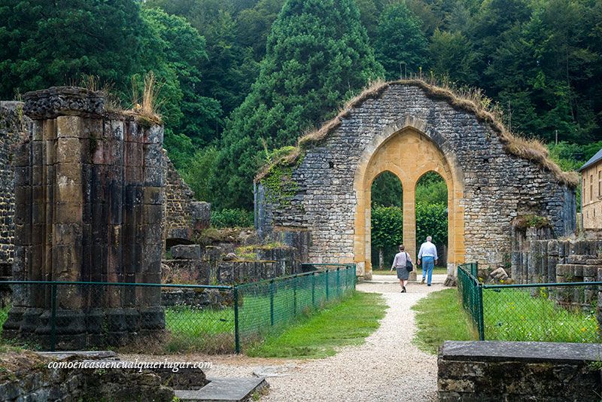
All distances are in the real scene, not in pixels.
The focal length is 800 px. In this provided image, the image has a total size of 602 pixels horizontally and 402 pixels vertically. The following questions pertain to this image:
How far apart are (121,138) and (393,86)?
15.7m

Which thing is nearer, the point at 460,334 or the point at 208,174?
the point at 460,334

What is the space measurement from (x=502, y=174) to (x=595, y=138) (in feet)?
87.9

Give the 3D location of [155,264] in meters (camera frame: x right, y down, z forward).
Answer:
(-2.13, 0.93, 11.65)

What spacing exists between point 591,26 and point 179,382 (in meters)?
47.9

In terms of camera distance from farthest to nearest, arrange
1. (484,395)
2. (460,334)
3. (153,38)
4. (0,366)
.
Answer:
(153,38) > (460,334) > (484,395) > (0,366)

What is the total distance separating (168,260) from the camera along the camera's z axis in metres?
16.9

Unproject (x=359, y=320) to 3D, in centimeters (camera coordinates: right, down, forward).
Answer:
(106, 216, 1442)

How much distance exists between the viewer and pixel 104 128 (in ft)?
37.3

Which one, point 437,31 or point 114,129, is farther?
point 437,31

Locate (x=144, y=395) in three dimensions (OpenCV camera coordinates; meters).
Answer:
(-1.35, 1.68, 6.86)

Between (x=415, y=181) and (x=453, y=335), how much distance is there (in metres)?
15.3

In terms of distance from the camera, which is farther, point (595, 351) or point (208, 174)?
point (208, 174)

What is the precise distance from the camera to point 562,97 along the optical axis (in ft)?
156

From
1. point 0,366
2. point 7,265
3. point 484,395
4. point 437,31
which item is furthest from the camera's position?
point 437,31

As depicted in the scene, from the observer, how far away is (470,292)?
11.8 meters

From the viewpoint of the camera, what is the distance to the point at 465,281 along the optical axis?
1397 cm

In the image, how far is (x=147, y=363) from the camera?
795 centimetres

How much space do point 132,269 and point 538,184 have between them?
16.8 m

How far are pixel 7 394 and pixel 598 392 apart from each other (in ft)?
14.7

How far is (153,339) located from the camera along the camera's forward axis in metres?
11.1

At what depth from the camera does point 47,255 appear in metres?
11.1

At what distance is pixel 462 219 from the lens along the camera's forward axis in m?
25.5
